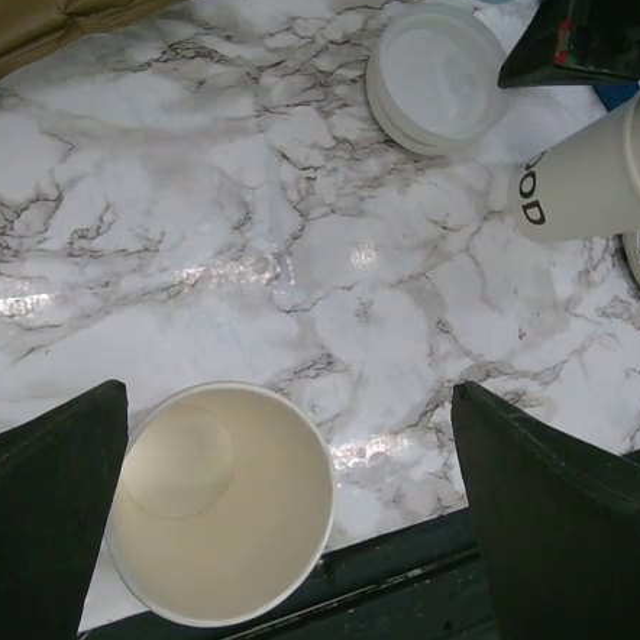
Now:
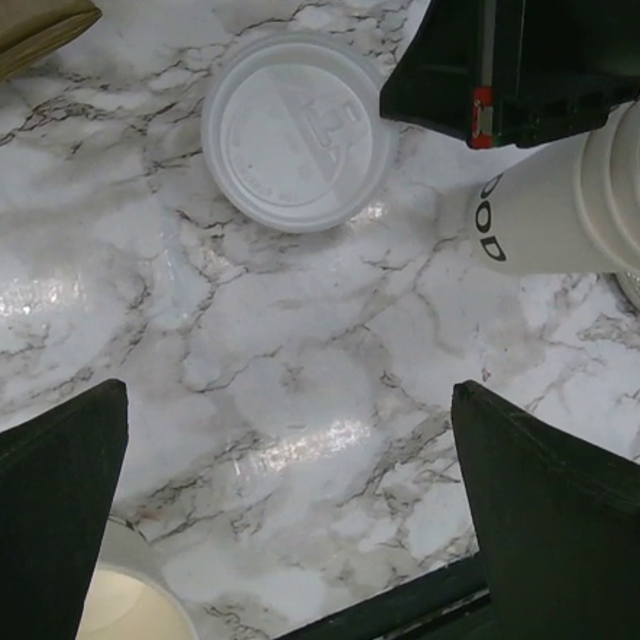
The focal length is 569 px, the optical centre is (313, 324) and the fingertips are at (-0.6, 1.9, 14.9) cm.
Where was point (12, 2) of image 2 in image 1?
out of view
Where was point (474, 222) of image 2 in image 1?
[518, 191]
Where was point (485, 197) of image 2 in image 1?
[530, 168]
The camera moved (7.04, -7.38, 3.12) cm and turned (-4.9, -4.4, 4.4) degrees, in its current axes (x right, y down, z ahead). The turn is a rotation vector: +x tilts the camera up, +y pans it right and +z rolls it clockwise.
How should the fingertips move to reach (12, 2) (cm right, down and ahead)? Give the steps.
Same point in image 1: out of view, so can't triangulate
Estimated depth ≈ 23.2 cm
Right of the camera ≈ -12.5 cm
Down from the camera ≈ -13.3 cm
From the fingertips = (right, down, depth) - fingertips = (-12.5, -13.3, 23.2) - (-0.6, 1.9, 14.9) = (-11.9, -15.2, 8.3) cm
If I closed now, would that point be between the fingertips? no
